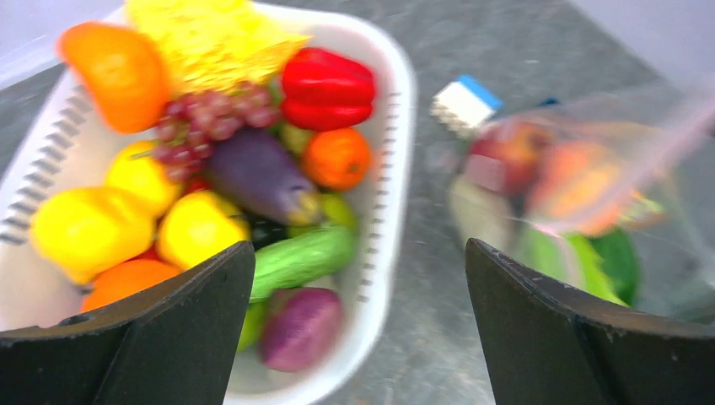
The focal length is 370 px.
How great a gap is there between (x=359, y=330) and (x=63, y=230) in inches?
8.49

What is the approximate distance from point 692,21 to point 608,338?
674 millimetres

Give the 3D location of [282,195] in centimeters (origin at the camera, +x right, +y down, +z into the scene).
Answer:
(-6.9, -0.7, 31.0)

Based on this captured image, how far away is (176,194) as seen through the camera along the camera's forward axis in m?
0.337

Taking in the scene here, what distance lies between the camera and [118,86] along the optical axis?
10.42 inches

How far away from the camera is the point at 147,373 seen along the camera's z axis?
0.075 m

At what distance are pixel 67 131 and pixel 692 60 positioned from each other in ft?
2.556

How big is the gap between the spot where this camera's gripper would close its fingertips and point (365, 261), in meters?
0.121

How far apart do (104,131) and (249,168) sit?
13.9 cm

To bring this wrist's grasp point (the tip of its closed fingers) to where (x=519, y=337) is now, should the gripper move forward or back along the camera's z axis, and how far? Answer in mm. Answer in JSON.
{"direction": "back", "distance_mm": 51}

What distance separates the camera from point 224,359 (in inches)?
4.61

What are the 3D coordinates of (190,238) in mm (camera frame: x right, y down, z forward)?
(-147, 29, 309)

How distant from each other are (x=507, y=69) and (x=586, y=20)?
0.598 ft

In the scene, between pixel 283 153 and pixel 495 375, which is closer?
pixel 495 375

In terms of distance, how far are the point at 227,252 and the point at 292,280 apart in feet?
0.621

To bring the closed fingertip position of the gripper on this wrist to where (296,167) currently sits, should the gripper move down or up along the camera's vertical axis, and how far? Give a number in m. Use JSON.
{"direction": "up", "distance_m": 0.051}

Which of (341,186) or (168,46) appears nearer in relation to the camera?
(168,46)

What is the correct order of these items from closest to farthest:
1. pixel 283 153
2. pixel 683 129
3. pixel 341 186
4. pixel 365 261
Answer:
pixel 683 129 < pixel 365 261 < pixel 283 153 < pixel 341 186

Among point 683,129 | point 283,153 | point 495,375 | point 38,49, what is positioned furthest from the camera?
point 38,49

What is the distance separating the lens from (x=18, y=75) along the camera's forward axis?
1.534ft

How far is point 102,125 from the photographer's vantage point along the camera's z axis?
0.322m

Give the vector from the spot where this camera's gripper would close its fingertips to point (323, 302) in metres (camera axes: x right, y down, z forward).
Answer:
(-0.028, 0.056, 0.127)

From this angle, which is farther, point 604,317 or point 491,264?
point 491,264

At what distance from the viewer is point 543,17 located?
22.45 inches

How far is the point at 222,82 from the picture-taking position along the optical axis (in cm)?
31.4

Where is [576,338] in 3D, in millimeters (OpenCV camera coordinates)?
(42, 27, 72)

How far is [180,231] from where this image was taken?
0.308 meters
